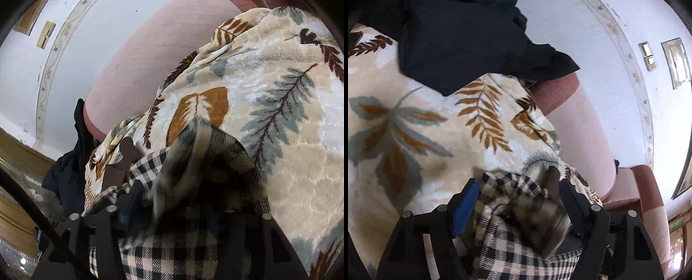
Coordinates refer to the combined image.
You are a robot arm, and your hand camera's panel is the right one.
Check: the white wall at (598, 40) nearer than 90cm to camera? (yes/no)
Yes.
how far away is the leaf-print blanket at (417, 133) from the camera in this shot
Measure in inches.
5in.
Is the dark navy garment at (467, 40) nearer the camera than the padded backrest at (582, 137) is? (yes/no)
Yes.
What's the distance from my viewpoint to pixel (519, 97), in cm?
32cm.
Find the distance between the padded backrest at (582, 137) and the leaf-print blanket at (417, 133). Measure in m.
0.51m.
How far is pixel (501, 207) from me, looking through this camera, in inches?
6in.
